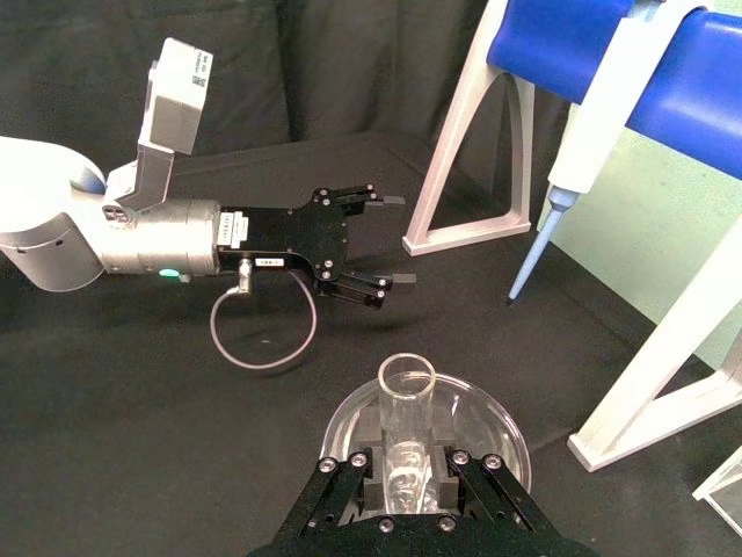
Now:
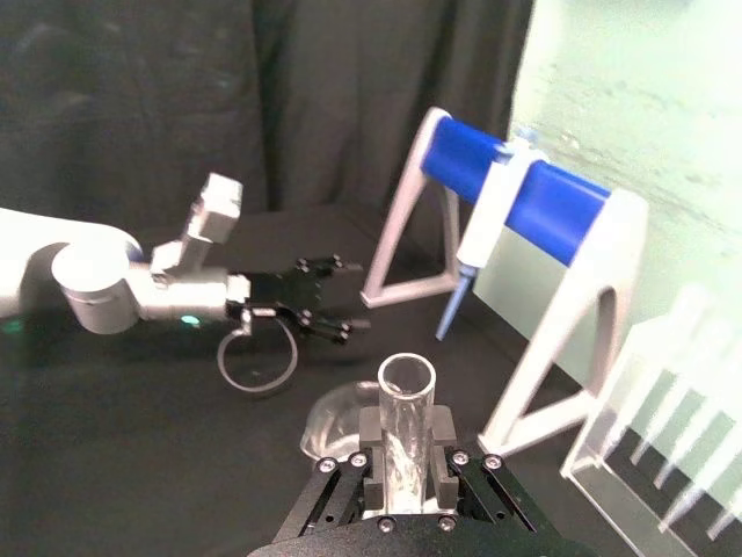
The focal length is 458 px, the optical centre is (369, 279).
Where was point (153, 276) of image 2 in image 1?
[105, 210]
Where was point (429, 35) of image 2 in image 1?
out of view
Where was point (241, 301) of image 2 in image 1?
[237, 246]
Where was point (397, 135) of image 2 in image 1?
[445, 40]
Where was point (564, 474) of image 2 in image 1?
[698, 495]
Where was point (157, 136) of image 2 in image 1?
[147, 45]
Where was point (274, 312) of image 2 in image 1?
[283, 262]
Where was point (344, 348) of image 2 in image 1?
[382, 311]
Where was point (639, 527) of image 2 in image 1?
out of view
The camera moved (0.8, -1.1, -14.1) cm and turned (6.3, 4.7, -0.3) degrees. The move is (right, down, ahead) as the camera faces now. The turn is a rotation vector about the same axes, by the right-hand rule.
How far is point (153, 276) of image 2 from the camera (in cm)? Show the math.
Match in image 1: (105, 210)
Lens distortion: small
Without the rotation = (105, 210) rotated by (-6.3, -4.7, 0.3) degrees = (56, 257)
Shift in x = 56 - 153 = -97 px
Pixels from centre = 56 - 369 = -313 px
Depth = (focal length · move right - pixels from centre · move ahead) / shift = (458 · 0.8 - (-313) · (-14.1)) / (-97) = (366.4 - 4413.3) / (-97) = -4046.9 / (-97) = 41.7 cm
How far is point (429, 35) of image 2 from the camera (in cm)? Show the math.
Match in image 1: out of view, so can't triangulate
Estimated depth ≈ 81.8 cm
